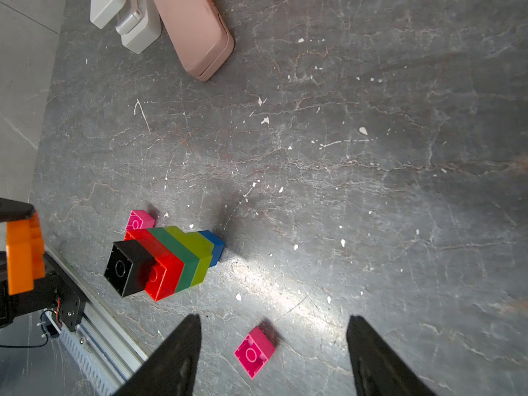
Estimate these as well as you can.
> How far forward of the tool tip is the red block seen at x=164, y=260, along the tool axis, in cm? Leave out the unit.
9.7
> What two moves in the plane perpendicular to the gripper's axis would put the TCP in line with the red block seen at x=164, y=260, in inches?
left 4.2 / down 2.0
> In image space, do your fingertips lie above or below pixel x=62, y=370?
above
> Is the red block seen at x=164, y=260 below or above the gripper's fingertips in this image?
above
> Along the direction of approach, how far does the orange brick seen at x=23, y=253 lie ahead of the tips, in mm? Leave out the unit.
47
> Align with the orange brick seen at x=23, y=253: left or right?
left
